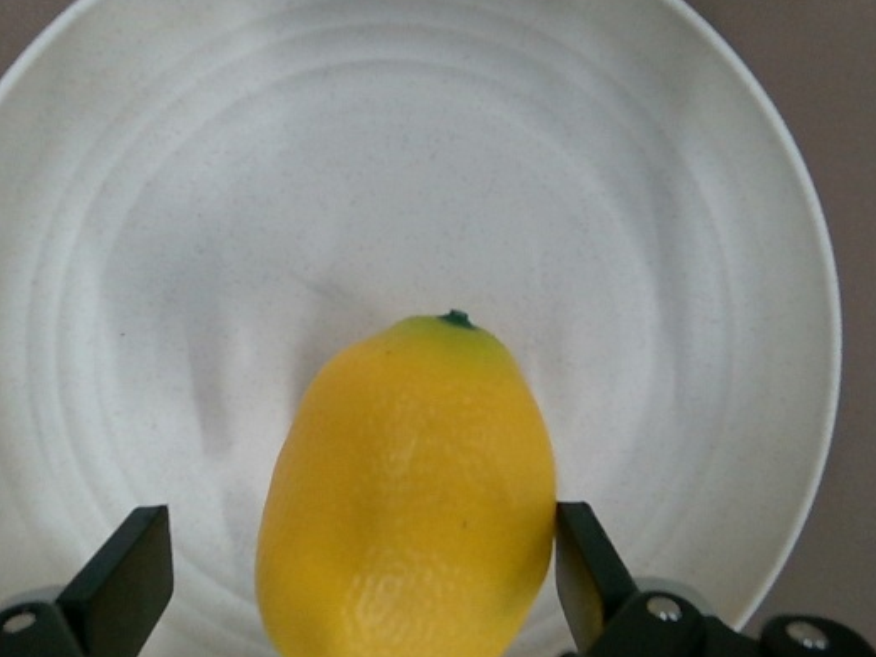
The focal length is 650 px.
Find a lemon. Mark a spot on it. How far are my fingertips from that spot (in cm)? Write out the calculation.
Where the fingertips would meet: pixel (363, 514), depth ≈ 16.4 cm
Lemon: pixel (405, 544), depth ≈ 12.3 cm
Forward = object depth - fingertip depth = 12.3 - 16.4 = -4.1 cm
Right of the fingertips ≈ 1.0 cm
Down from the fingertips ≈ -0.9 cm
Distance = √(forward² + right² + down²) = √((-4.1)² + 1.0² + (-0.9)²) = 4.3 cm
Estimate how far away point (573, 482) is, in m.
0.185
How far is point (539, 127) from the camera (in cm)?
17.0
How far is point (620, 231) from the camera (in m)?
0.176
